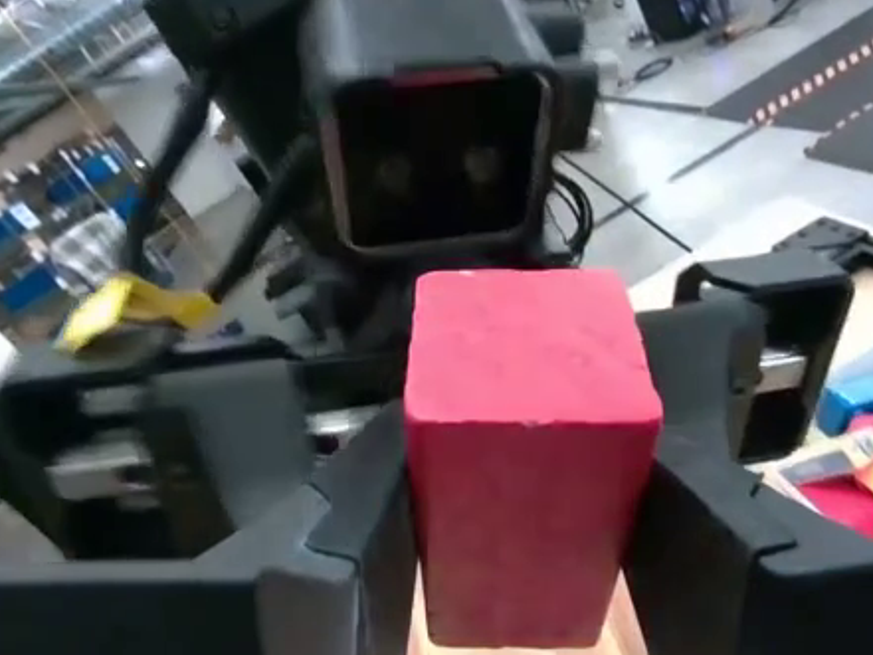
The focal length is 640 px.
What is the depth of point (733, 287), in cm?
14.0
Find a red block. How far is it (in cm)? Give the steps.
Position in the image: (533, 408)
Endpoints: (408, 458), (652, 458)
Span in pixels = 652 − 408 = 244 px
True span ≈ 3.0 cm
Depth = focal length × true span / span in pixels = 640 × 3.0 / 244 = 7.9 cm
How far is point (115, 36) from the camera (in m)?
4.646
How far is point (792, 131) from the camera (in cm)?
288.2
